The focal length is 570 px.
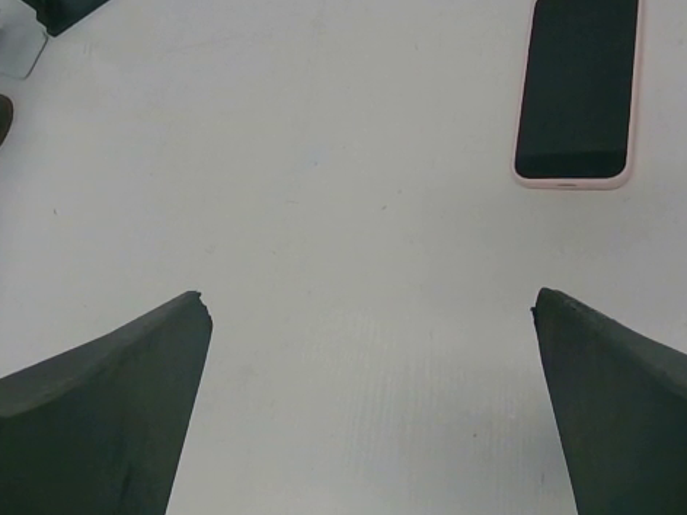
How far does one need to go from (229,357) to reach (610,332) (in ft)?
1.242

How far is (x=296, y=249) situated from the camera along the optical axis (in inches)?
17.67

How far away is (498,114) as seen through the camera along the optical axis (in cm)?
39.5

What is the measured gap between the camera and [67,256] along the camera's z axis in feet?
1.905

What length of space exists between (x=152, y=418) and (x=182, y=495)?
0.365 m

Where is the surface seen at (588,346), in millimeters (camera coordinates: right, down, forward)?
(48, 18, 109)

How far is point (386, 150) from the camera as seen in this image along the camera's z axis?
433 mm

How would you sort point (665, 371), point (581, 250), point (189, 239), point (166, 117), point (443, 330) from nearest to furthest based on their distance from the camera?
point (665, 371) < point (581, 250) < point (443, 330) < point (189, 239) < point (166, 117)

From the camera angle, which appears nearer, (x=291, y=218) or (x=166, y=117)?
(x=291, y=218)

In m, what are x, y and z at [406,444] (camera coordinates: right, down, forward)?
(0.041, 0.120, 0.367)

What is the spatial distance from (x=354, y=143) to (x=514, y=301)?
0.595ft

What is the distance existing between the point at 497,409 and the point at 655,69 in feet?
0.792

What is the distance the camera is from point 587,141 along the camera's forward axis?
1.149 ft

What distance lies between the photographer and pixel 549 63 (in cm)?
37.7

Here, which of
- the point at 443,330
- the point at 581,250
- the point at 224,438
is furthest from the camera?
the point at 224,438

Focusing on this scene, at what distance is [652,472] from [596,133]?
0.309m

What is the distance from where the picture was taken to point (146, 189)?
552 mm

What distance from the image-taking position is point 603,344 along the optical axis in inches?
4.03

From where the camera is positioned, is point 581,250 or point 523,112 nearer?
point 581,250

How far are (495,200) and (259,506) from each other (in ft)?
0.882

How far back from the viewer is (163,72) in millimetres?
591

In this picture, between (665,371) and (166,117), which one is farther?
(166,117)

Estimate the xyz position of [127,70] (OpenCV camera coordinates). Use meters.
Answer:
(-0.235, -0.204, 0.622)
